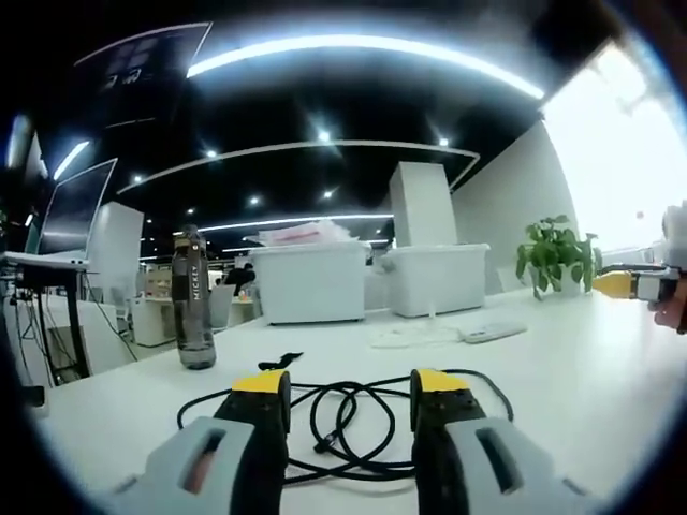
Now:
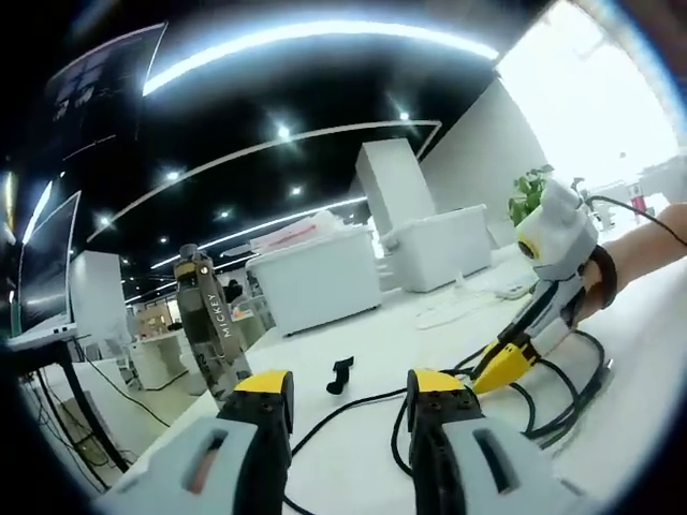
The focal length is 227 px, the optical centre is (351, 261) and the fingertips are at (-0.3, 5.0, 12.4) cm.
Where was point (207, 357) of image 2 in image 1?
[183, 316]
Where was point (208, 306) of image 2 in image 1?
[190, 274]
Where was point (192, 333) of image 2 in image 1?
[175, 293]
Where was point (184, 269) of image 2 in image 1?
[181, 242]
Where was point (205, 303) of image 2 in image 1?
[188, 271]
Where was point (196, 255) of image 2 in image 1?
[193, 234]
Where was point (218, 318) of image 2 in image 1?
[194, 284]
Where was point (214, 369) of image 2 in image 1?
[186, 328]
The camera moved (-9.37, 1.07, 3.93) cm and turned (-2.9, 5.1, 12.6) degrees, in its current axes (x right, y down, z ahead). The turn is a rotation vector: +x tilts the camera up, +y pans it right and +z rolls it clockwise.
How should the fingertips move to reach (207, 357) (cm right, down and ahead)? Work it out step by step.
Same point in image 1: (183, 316)
Lens distortion: too large to triangulate
Estimated depth ≈ 22.2 cm
Right of the camera ≈ -17.9 cm
Down from the camera ≈ 11.9 cm
From the fingertips = (right, down, depth) − fingertips = (-17.9, 11.9, 22.2) − (-0.3, 5.0, 12.4) = (-17.6, 6.9, 9.8) cm
Between the fingers? no
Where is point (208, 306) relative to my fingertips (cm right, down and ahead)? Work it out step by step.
Same point in image 1: (190, 274)
Lens distortion: too large to triangulate
Estimated depth ≈ 21.8 cm
Right of the camera ≈ -16.3 cm
Down from the camera ≈ 5.1 cm
From the fingertips = (right, down, depth) − fingertips = (-16.3, 5.1, 21.8) − (-0.3, 5.0, 12.4) = (-16.0, 0.1, 9.4) cm
Between the fingers? no
